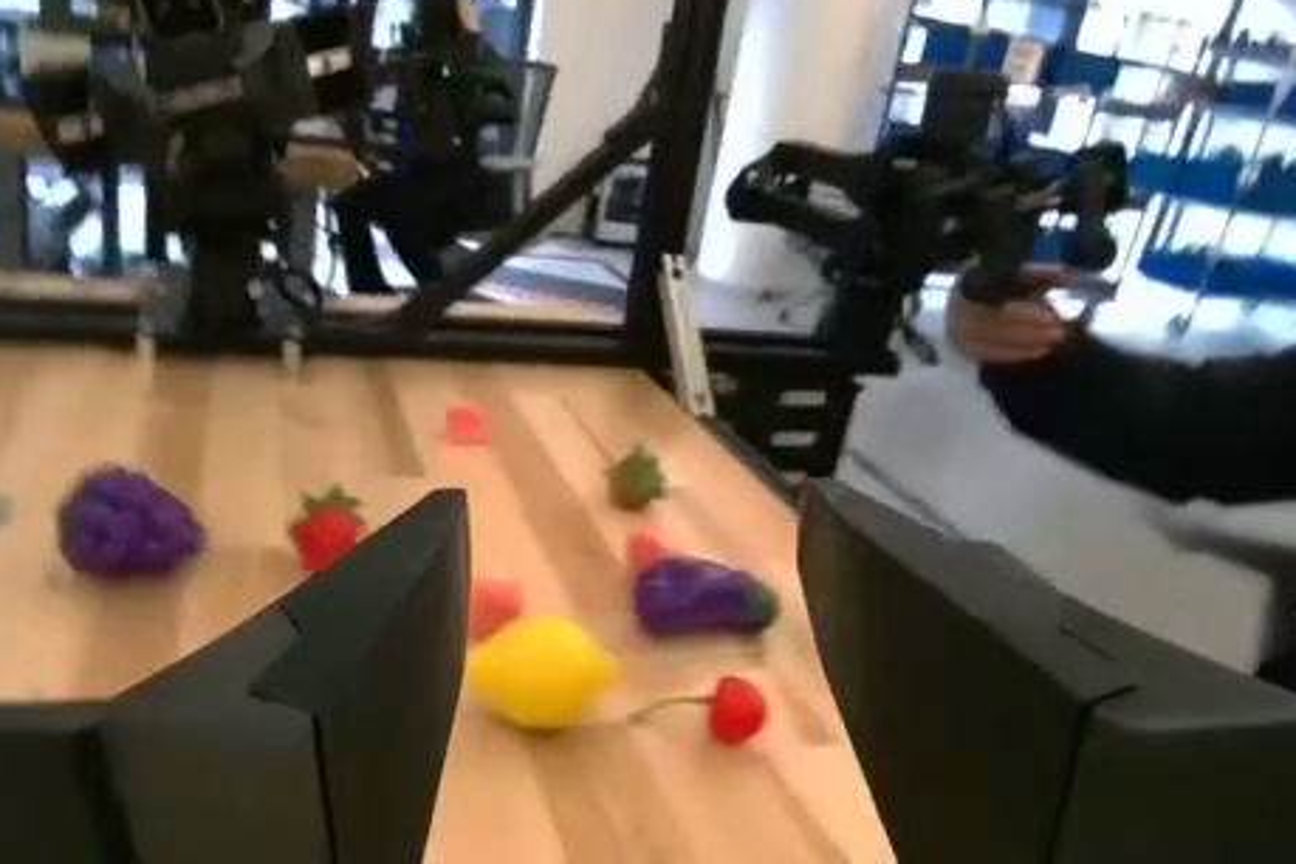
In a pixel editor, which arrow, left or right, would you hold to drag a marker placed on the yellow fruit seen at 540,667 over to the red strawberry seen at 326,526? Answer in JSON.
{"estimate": "left"}
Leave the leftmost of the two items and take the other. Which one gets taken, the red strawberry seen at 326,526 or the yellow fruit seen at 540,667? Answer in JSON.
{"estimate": "the yellow fruit"}
